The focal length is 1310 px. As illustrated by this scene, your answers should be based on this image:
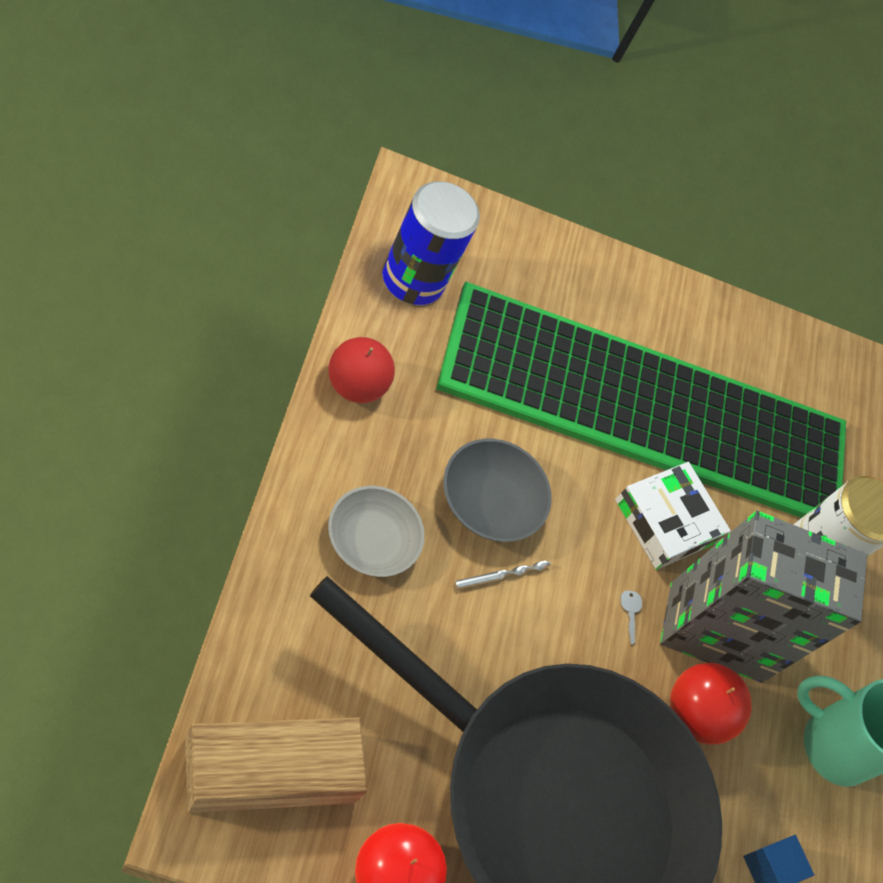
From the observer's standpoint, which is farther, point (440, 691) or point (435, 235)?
point (435, 235)

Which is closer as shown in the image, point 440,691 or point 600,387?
point 440,691

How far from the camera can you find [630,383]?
4.358 feet

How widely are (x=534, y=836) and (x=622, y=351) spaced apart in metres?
0.50

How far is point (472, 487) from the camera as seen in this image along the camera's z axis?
4.046 ft

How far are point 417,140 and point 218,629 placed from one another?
1.39 m

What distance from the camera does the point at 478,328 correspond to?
130.5 centimetres

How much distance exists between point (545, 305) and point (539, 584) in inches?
12.38

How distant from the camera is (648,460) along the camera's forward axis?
130.1cm

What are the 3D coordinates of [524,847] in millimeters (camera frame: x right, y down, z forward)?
(68, 336, 1088)

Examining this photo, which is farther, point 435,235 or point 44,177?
point 44,177

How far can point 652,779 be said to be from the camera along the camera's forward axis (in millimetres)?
1149

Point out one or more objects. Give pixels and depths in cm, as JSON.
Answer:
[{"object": "can", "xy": [430, 243], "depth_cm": 122.6}, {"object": "keyboard", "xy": [640, 403], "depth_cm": 132.0}]

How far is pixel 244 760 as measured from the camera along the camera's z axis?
3.330 ft

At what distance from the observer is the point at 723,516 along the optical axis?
1307 millimetres

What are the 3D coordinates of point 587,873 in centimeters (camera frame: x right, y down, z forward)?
(12.2, 36.0, 109.3)

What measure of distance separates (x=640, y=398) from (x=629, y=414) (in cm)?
2.5

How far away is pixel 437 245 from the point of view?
122.7 cm
